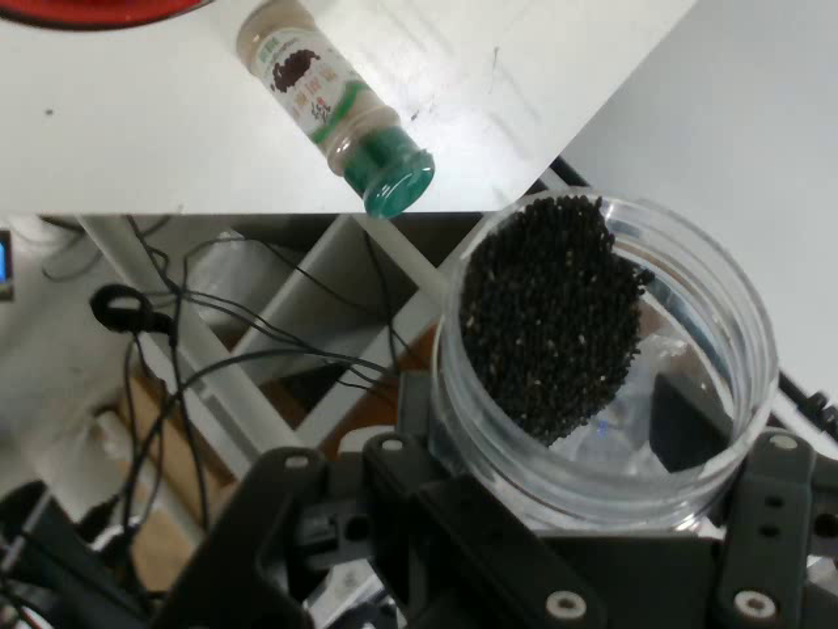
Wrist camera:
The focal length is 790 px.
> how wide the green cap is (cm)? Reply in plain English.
Looks like 3.4 cm.
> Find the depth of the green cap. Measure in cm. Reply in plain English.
It's about 32.7 cm away.
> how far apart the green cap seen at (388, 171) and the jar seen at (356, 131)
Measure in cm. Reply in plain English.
About 2.3 cm.
